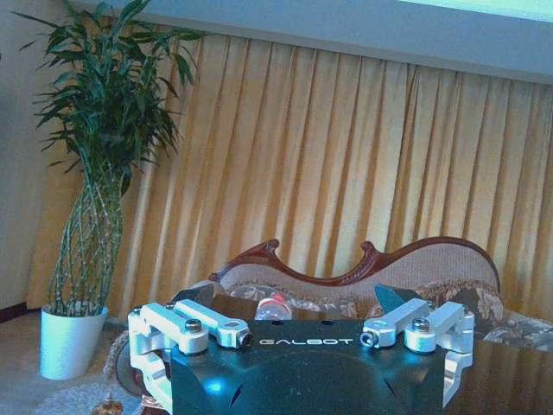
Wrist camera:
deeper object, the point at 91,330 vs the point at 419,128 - the point at 419,128
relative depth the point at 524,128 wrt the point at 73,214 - 0.76 meters
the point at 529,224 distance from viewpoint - 2.57 meters
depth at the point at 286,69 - 2.62 meters
